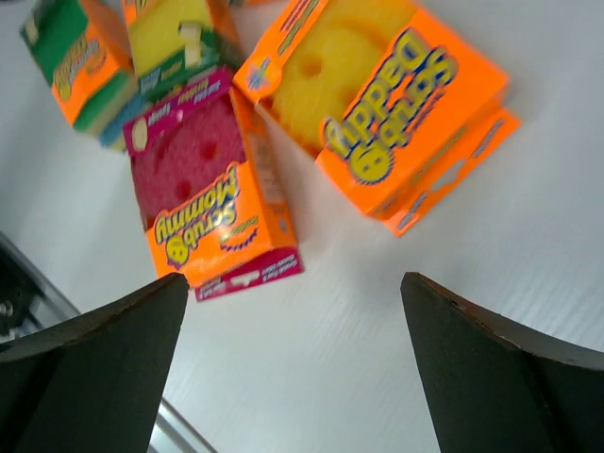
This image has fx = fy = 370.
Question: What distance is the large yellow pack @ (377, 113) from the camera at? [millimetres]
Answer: 210

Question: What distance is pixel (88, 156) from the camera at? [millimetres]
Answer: 362

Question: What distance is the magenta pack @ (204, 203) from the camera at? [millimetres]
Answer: 257

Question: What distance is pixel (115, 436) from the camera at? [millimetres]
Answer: 93

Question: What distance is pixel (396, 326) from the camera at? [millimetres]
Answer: 246

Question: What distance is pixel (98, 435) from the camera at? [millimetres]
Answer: 85

